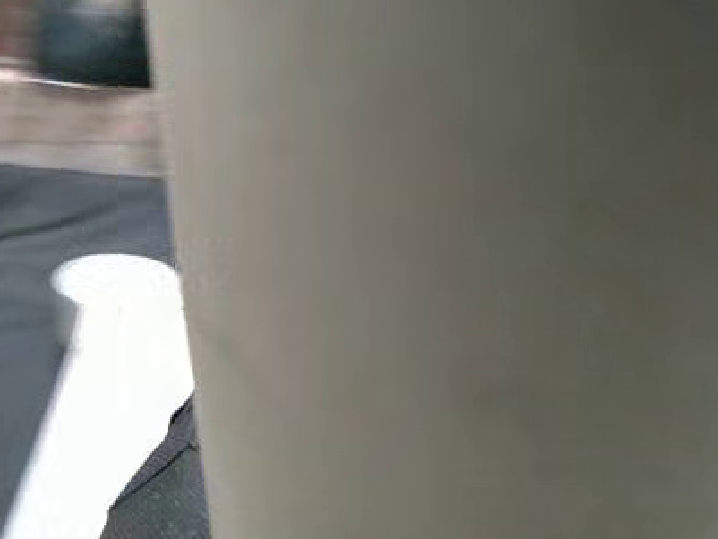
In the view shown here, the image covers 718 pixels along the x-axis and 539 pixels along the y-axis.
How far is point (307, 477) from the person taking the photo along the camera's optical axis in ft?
0.178

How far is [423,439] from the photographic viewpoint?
50 millimetres

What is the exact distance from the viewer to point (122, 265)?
30.8cm

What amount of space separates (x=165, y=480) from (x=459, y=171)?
0.049 meters

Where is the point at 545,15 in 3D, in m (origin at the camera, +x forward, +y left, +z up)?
(0.040, -0.010, 0.014)

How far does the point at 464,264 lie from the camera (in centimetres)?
4.5

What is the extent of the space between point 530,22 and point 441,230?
0.043 feet

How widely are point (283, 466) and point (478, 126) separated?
0.029m

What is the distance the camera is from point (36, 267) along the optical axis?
392mm

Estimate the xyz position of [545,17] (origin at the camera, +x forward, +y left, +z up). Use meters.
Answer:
(0.040, -0.010, 0.014)

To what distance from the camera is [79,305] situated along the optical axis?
0.307 meters

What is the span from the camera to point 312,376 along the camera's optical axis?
0.051 metres

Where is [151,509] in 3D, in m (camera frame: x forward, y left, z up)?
(0.071, 0.020, -0.023)

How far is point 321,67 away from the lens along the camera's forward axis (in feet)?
0.142

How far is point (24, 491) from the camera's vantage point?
0.265 meters

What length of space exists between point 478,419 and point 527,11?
26 millimetres
